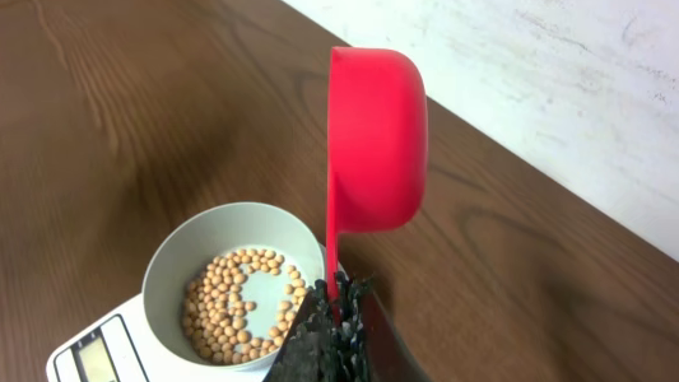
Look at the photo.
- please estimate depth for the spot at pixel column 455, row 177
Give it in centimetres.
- 43.8cm
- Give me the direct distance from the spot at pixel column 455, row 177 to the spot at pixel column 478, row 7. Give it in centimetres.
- 17.1cm
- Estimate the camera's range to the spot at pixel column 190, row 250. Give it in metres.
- 0.308m
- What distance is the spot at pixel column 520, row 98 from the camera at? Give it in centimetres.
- 41.6cm
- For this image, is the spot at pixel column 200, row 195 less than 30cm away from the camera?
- no
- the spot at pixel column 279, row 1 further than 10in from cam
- yes
